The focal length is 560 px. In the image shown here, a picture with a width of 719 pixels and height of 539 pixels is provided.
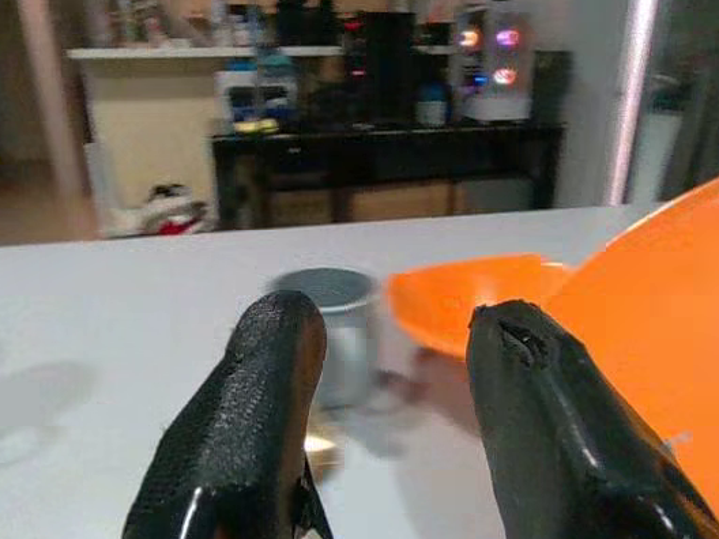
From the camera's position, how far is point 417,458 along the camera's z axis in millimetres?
335

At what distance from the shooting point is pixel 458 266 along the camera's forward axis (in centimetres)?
50.5

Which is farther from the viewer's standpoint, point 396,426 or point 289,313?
point 396,426

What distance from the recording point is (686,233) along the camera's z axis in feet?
0.855

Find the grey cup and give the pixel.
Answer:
(332, 321)

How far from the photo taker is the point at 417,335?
1.221 ft

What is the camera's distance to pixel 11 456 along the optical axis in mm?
344

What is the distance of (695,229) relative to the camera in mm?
260

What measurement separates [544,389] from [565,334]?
1.2cm

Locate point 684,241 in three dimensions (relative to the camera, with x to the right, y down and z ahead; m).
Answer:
(0.151, -0.013, 0.259)

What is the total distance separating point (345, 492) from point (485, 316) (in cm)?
24.6

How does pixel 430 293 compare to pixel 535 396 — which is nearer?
pixel 535 396

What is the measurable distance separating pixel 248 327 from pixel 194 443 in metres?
0.022

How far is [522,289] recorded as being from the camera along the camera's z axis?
486mm

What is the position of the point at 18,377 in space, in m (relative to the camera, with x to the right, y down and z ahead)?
(-0.267, 0.085, 0.428)

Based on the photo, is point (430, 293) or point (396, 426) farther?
point (430, 293)

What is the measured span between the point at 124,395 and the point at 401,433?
207 mm

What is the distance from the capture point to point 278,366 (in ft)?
0.235
